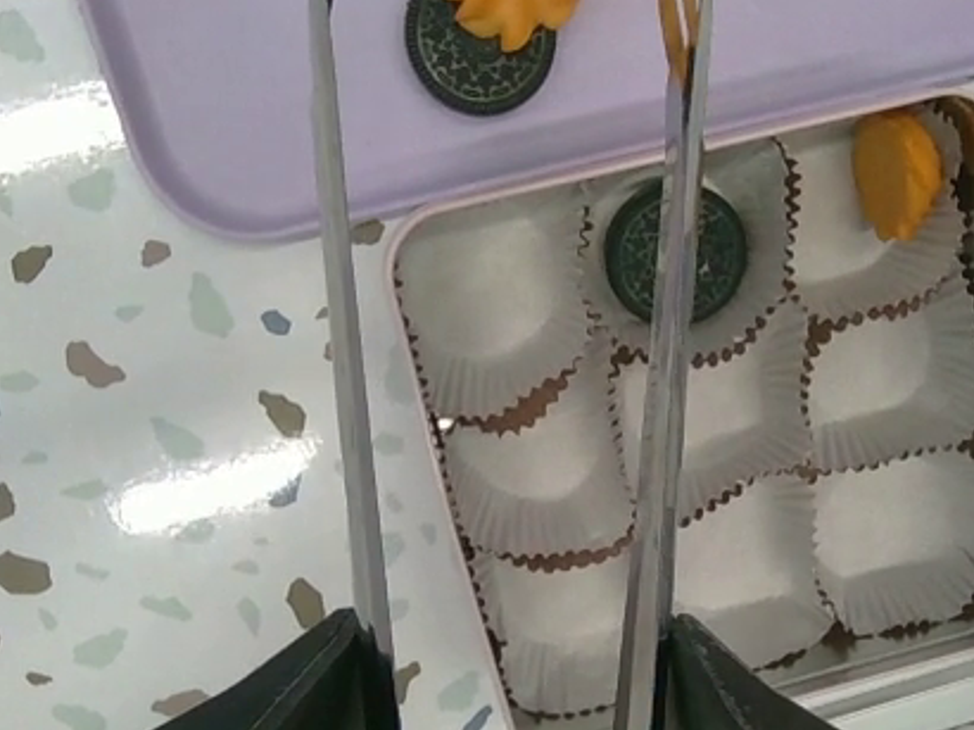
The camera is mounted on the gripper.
Query: To tow the purple tray at pixel (854, 3) closer to the centre of the photo, which side of it should the rope be tied to, left or right?
Result: left
Query: If the black cookie at pixel (464, 70) got shoved away from the orange cookie at pixel (896, 160), would it move to the right from the camera's view?
Result: no
Query: The arm sets a ruler down so it separates the black cookie at pixel (464, 70) from the orange cookie at pixel (896, 160). Which side of the ruler is the black cookie at pixel (464, 70) on in the image, right or left?
Result: left
Query: Swinging the camera left or right: which one points it more away from the purple tray at pixel (854, 3)?
Result: left
